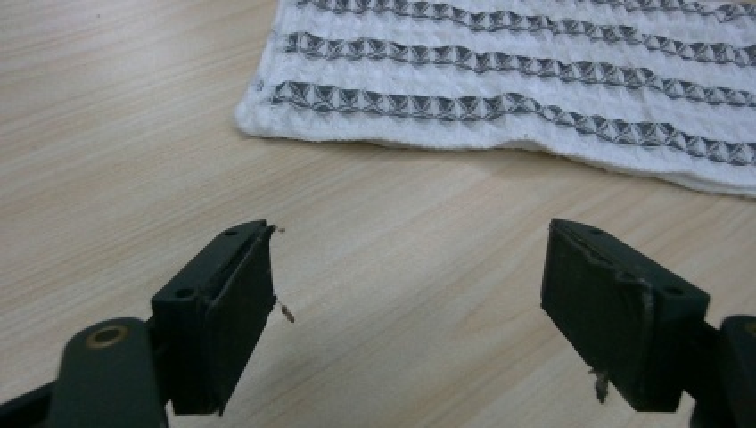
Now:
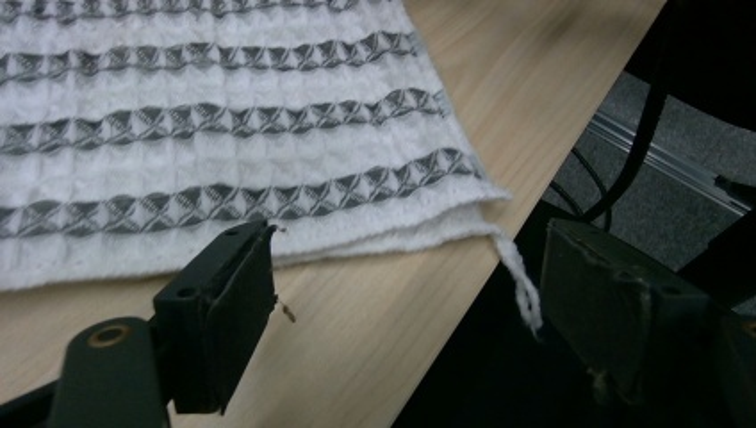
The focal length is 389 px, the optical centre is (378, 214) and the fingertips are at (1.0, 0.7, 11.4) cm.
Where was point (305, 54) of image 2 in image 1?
[698, 50]
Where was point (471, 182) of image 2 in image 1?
out of view
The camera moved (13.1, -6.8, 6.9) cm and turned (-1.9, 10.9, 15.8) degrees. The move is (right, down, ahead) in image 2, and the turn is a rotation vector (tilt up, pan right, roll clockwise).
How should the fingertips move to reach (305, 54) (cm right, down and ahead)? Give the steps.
Match in image 1: (698, 50)
Lens distortion: small
Corrected for the turn = (698, 50) rotated by (1.9, -10.9, -15.8) degrees = (544, -10)
Parallax in x = 544 − 305 = 239 px
Pixels from centre = 544 − 378 = 166 px
Depth = (focal length × move right − pixels from centre × move ahead) ÷ parallax = (389 × 13.1 − 166 × 6.9) ÷ 239 = (5095.9 − 1145.4) ÷ 239 = 3950.5 ÷ 239 = 16.5 cm
Right of the camera = (x − centre x) × depth ÷ focal length = (305 − 378) × 16.5 ÷ 389 = -3.1 cm
Down from the camera = (y − centre y) × depth ÷ focal length = (54 − 214) × 16.5 ÷ 389 = -6.8 cm
From the fingertips = (right, down, depth) − fingertips = (-3.1, -6.8, 16.5) − (1.0, 0.7, 11.4) = (-4.1, -7.5, 5.1) cm
Between the fingers? no
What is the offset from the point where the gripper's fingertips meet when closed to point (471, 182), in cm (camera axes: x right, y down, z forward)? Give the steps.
Match in image 1: out of view, so can't triangulate
Depth ≈ 13.4 cm
Right of the camera = (x − centre x) × depth ÷ focal length = (471 − 378) × 13.4 ÷ 389 = 3.2 cm
Down from the camera = (y − centre y) × depth ÷ focal length = (182 − 214) × 13.4 ÷ 389 = -1.1 cm
From the fingertips = (right, down, depth) − fingertips = (3.2, -1.1, 13.4) − (1.0, 0.7, 11.4) = (2.2, -1.8, 2.0) cm
Between the fingers? no
